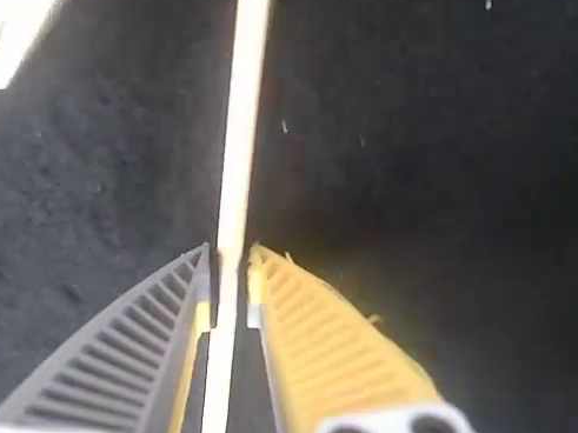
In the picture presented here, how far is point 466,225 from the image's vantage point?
12.4cm

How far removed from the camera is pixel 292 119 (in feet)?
0.390

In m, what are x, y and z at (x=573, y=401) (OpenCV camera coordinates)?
(0.068, 0.044, 0.134)

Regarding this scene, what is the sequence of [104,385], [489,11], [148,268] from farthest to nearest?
[148,268], [489,11], [104,385]

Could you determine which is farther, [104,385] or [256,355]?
[256,355]

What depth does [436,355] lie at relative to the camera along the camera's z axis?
133mm

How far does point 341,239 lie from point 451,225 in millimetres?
25

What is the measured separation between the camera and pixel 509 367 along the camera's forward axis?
13.3 cm

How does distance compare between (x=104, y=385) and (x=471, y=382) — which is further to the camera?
(x=471, y=382)

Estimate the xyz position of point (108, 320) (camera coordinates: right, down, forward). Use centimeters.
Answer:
(-3.3, 1.9, 9.9)

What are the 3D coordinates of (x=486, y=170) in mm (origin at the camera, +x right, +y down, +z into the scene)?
(44, -10, 120)

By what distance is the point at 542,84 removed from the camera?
0.374 ft

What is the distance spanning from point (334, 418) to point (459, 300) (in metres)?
0.061

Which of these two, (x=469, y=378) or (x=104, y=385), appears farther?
(x=469, y=378)

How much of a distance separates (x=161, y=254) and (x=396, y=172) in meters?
0.059

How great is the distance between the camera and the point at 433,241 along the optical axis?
125mm

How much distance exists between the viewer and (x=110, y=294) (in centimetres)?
13.4

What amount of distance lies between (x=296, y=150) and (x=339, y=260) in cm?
2.9

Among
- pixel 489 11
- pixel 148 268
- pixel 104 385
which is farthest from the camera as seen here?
pixel 148 268

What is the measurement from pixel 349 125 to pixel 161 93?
4.3 centimetres

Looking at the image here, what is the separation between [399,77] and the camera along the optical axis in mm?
116

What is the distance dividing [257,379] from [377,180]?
58 millimetres

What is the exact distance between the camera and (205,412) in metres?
0.135
